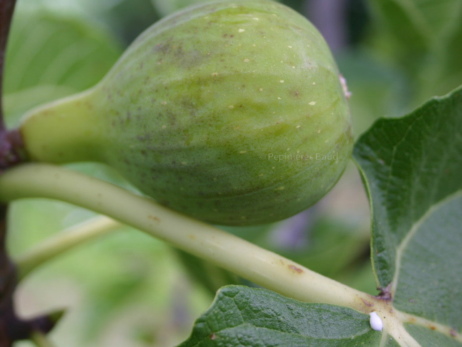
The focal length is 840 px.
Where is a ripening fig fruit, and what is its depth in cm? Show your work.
Location: (213, 114)
Edges: (20, 125), (348, 109)
Apparent size = sqrt((348 - 20)^2 + (125 - 109)^2) = 328 px
Physical size ≈ 6.2 cm
Depth = focal length * physical size / apparent size = 840 * 6.2 / 328 = 15.9 cm
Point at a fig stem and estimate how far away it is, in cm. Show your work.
Location: (178, 232)
Edges: (10, 169), (370, 306)
Apparent size = sqrt((370 - 10)^2 + (306 - 169)^2) = 385 px
Physical size ≈ 7.5 cm
Depth = focal length * physical size / apparent size = 840 * 7.5 / 385 = 16.4 cm
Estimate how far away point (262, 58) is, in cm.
15.5
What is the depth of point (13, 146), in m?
0.180
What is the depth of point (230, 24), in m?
0.160
